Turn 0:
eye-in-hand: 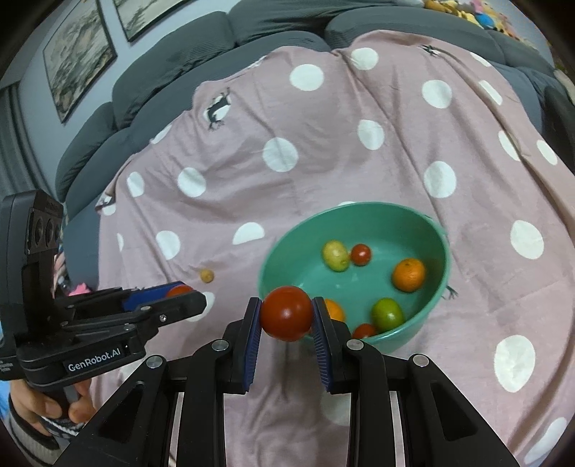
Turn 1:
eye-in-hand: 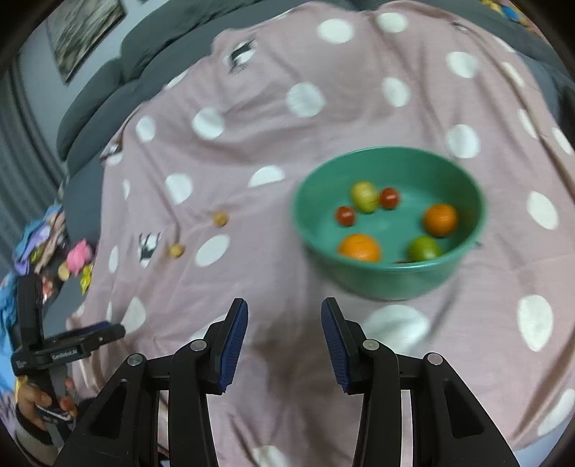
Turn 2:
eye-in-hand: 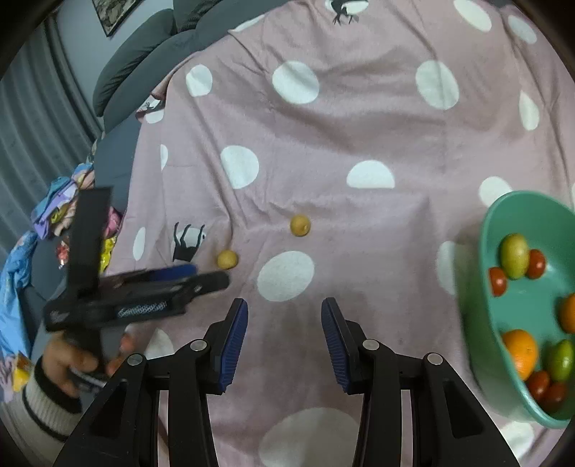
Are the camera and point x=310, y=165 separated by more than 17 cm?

Yes

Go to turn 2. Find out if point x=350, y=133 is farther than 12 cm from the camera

Yes

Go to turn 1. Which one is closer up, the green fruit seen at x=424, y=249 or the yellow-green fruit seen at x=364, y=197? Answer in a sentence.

From the camera's viewpoint, the closer of the green fruit seen at x=424, y=249 and the yellow-green fruit seen at x=364, y=197 is the green fruit.

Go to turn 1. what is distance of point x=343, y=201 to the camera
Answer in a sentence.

Point x=343, y=201 lies at roughly 29.6 cm from the camera.

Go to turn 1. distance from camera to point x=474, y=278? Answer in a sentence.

The range from the camera to point x=474, y=278 is 16.8 cm.

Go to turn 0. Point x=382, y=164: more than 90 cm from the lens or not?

No

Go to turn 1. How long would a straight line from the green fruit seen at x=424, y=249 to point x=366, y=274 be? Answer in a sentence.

The estimated distance from point x=366, y=274 to the green fruit seen at x=424, y=249 is 8.7 cm.

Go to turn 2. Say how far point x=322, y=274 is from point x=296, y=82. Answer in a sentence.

The vector from point x=322, y=274 to point x=296, y=82 has a length of 25.7 cm.

